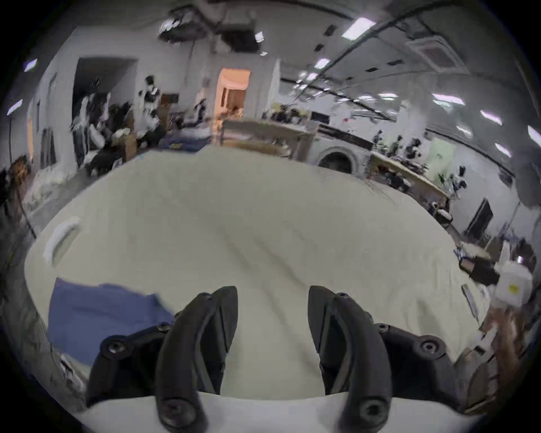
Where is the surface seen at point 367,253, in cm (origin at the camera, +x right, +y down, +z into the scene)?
(25.4, 9.6, 36.9)

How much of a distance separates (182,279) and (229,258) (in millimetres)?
93

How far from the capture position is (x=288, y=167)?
80.3 cm

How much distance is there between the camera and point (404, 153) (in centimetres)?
319.6

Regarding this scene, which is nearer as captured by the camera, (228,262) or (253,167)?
(228,262)

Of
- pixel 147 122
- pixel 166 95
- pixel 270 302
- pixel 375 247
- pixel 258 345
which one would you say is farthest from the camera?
pixel 166 95

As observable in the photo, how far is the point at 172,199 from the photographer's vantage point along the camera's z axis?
0.385 meters

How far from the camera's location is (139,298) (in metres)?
0.178

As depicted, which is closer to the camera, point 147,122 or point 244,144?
point 244,144

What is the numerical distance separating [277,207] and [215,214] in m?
0.178

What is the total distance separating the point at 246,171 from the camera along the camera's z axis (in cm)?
63.5

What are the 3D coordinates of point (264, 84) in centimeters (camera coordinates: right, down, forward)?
(-23.4, -471.1, 444.9)

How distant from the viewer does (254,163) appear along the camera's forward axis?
74.3cm

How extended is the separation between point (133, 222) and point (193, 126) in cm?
369.0

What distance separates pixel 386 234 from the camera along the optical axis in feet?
1.521

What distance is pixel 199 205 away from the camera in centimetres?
38.9

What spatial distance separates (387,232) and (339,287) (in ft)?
1.159

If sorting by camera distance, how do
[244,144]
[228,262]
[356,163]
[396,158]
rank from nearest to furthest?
[228,262], [356,163], [244,144], [396,158]

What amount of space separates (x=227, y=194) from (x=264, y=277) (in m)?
0.282

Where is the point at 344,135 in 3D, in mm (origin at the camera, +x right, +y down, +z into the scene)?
(634, -707, 1179)

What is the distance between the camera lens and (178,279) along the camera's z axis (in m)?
0.226

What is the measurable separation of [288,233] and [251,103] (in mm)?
6172

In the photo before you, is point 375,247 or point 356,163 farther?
point 356,163
